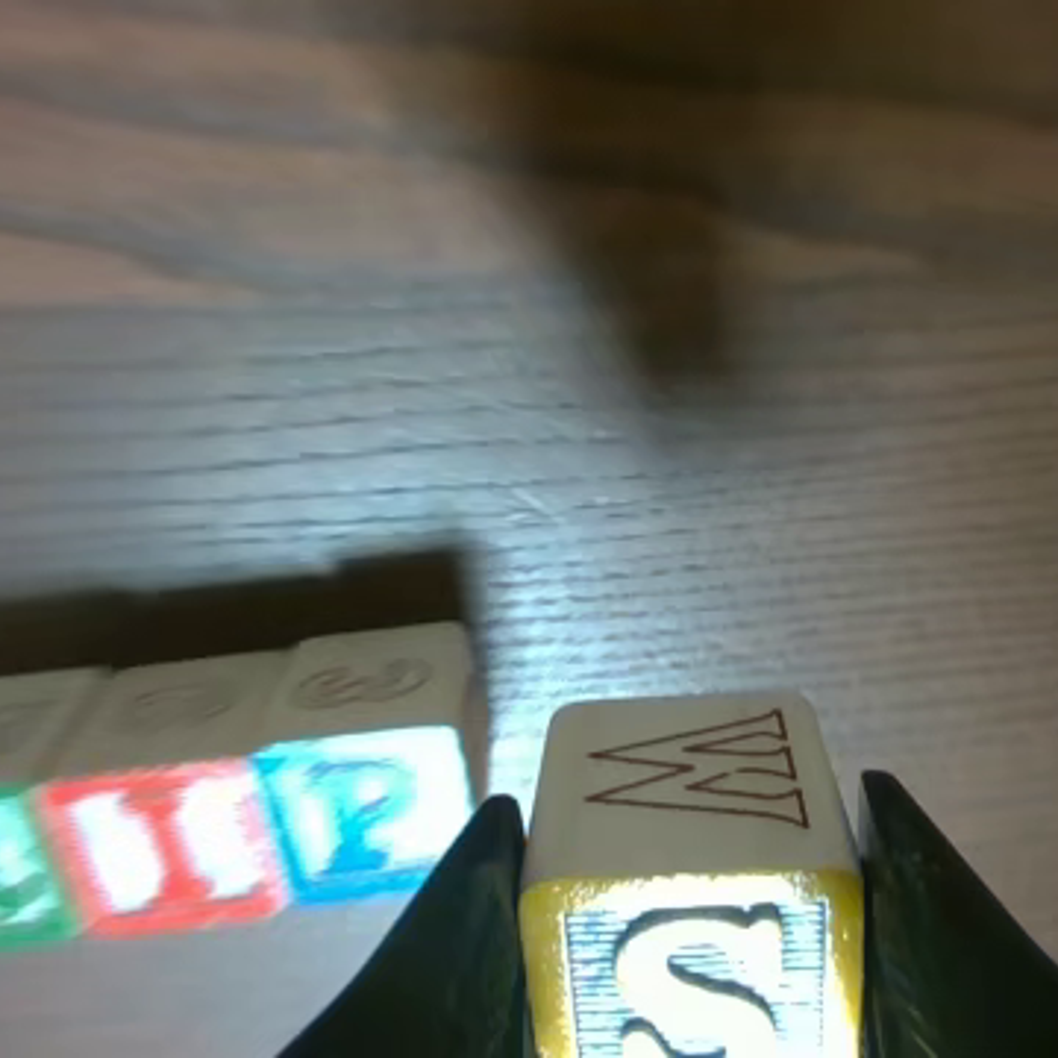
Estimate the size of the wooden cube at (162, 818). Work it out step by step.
Actual size ≈ 4.1 cm
Endpoints: (160, 666), (164, 931)
Size in the image = sqrt((164 - 160)^2 + (931 - 666)^2) = 265 px
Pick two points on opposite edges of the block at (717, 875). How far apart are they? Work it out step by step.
Actual size ≈ 2.9 cm
Endpoints: (524, 875), (859, 875)
Size in the image = 859 - 524 = 335 px
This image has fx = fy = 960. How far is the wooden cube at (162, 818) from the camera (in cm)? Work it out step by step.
Depth = focal length * actual size / size in the image = 960 * 4.1 / 265 = 14.9 cm
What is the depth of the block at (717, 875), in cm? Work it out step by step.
Depth = focal length * actual size / size in the image = 960 * 2.9 / 335 = 8.3 cm
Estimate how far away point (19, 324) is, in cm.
13.5
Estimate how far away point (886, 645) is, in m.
0.176
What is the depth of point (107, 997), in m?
0.187
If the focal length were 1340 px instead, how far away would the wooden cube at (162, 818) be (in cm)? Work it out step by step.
Depth = focal length * actual size / size in the image = 1340 * 4.1 / 265 = 20.7 cm
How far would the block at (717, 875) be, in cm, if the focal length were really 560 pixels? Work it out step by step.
Depth = focal length * actual size / size in the image = 560 * 2.9 / 335 = 4.8 cm
